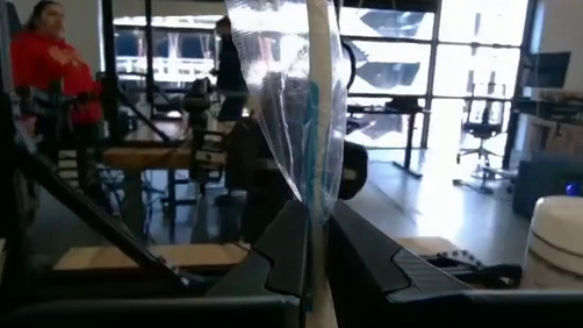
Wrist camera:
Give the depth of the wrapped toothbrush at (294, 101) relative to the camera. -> Roughly 4.1 inches from the viewpoint.
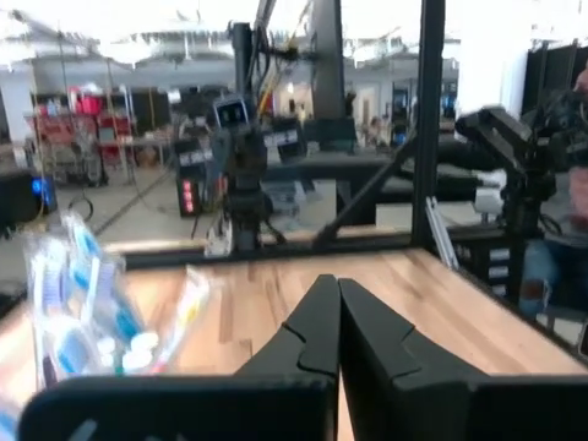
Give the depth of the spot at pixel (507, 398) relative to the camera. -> Roughly 1.4 inches from the viewpoint.
